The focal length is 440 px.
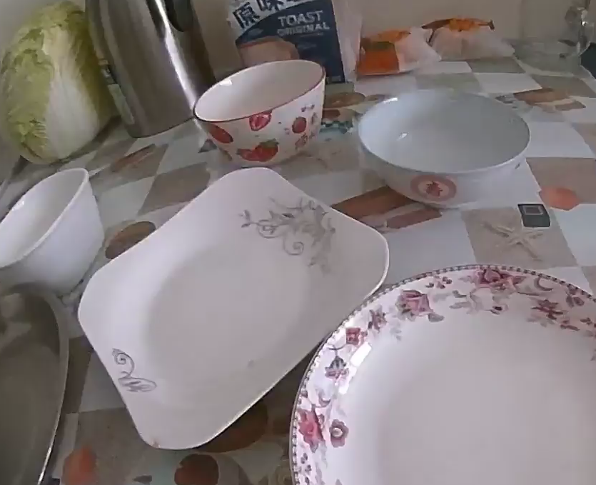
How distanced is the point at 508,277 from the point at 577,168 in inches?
6.70

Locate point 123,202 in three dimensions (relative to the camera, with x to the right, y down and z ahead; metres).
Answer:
(-0.173, -0.048, 0.412)

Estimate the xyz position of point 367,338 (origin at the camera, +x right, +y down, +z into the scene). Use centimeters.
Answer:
(3.4, 4.7, 21.2)

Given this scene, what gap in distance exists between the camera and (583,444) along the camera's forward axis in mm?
155

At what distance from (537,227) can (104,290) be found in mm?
298

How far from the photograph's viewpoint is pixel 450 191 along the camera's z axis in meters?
0.250

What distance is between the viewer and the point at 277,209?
306mm

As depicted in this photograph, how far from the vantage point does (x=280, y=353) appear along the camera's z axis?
0.229 metres

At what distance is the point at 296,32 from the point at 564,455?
0.450 meters

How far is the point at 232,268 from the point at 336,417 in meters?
0.134

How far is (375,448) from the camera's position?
18.3cm

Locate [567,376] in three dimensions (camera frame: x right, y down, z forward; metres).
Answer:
(0.133, 0.062, 0.181)

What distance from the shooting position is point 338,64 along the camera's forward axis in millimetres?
464

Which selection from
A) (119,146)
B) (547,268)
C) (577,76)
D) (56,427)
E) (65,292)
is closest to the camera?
(56,427)

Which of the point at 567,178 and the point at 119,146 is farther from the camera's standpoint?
the point at 119,146

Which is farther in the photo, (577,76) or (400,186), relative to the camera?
(577,76)

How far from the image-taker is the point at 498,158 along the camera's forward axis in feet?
0.896

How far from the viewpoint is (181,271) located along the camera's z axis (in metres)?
0.304

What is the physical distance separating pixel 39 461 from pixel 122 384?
0.324ft

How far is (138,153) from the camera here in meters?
0.486

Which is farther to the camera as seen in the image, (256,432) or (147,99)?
(147,99)

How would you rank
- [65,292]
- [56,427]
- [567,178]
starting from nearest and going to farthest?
[56,427] → [567,178] → [65,292]

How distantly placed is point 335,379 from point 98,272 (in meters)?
0.193
